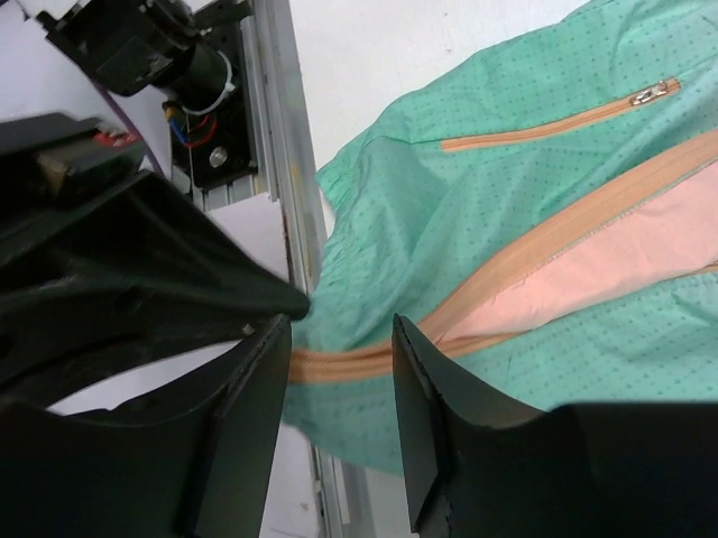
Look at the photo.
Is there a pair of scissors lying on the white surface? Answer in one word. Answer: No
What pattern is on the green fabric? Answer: The green fabric has a pattern of small dark dots.
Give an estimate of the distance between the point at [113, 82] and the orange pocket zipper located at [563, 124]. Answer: About 0.338 m
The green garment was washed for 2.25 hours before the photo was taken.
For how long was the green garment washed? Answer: The green garment was washed for 2.25 hours.
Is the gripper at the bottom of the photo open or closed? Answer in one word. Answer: Open
